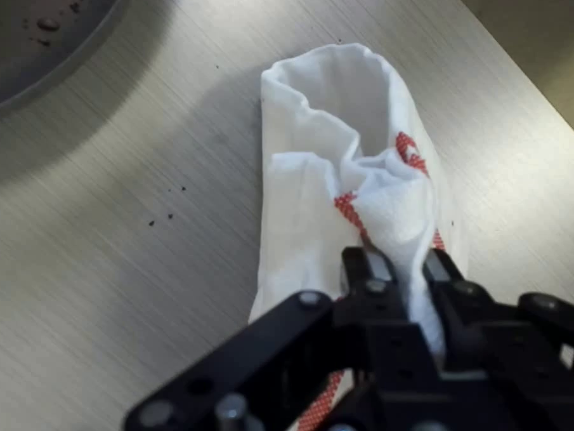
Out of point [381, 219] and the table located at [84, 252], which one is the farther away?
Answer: The table located at [84, 252]
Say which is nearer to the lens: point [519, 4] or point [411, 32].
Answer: Point [411, 32]
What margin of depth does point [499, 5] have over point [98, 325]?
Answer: About 38.5 in
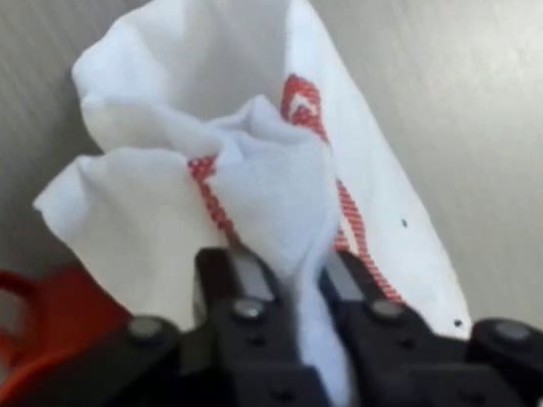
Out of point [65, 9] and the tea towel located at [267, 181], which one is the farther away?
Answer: Point [65, 9]
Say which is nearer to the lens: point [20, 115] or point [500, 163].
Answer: Point [20, 115]
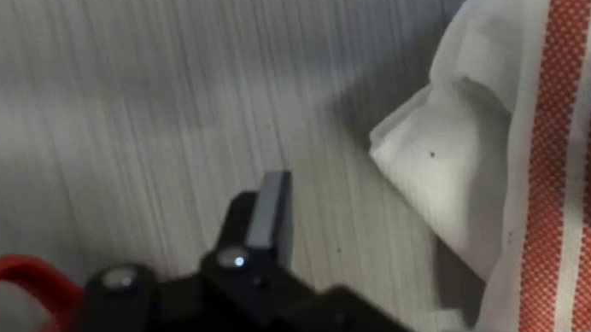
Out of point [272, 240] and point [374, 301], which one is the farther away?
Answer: Point [374, 301]
